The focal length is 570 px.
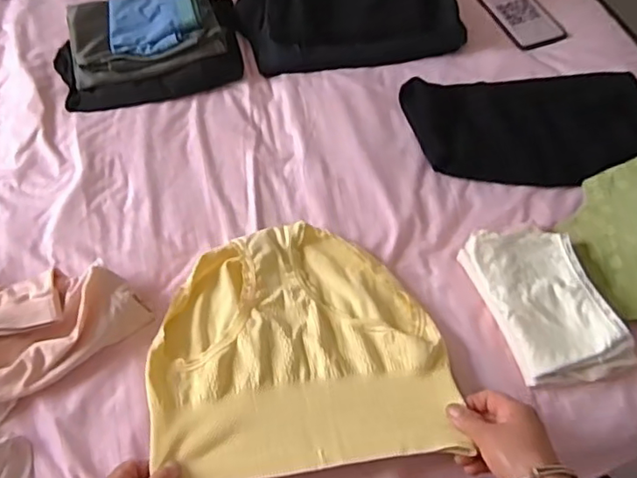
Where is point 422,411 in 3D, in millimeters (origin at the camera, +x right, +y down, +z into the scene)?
(96, 167, 596)

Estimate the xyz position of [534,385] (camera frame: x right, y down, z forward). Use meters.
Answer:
(0.217, 0.150, 0.649)

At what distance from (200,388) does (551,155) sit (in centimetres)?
52.6

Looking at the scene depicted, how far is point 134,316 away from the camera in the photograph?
0.642 m

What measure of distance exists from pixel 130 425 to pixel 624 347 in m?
0.509

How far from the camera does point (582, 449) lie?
0.645 m

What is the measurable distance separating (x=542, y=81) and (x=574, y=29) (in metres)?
0.164

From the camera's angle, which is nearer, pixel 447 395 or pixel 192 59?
pixel 447 395

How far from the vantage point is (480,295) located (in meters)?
0.698

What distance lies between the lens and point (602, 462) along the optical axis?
65.1 centimetres

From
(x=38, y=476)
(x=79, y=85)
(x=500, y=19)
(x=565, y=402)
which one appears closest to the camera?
(x=38, y=476)

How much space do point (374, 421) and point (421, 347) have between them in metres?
0.094

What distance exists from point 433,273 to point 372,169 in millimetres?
162

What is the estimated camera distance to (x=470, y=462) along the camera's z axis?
1.900 feet

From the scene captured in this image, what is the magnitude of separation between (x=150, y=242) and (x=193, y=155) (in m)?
0.151

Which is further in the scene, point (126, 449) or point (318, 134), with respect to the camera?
point (318, 134)

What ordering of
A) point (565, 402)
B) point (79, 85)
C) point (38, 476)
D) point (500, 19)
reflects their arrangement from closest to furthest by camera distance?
point (38, 476), point (565, 402), point (79, 85), point (500, 19)

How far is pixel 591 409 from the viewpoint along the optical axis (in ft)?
2.136

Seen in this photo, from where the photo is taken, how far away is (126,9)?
2.788ft

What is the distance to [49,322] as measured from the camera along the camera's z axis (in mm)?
617

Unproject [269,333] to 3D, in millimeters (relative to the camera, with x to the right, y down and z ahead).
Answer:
(-59, 105, 643)

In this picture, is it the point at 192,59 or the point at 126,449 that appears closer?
the point at 126,449

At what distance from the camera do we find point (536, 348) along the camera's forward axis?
2.117 feet
